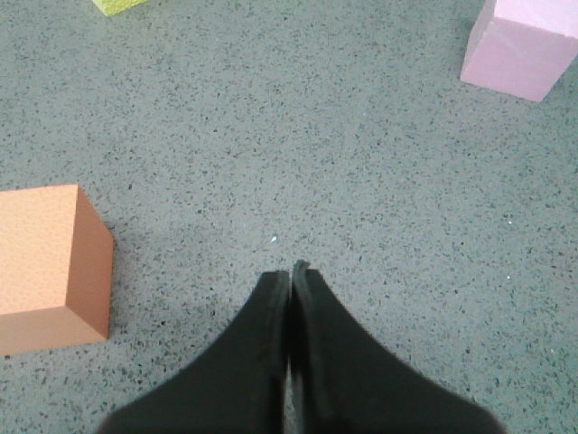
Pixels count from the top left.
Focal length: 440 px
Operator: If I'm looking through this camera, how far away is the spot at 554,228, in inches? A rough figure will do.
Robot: 11
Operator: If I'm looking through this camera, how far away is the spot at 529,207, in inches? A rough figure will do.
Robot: 11
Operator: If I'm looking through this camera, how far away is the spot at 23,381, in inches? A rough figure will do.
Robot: 9
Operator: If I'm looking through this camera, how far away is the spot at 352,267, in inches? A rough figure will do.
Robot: 10
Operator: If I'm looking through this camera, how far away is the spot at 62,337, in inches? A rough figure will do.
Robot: 9
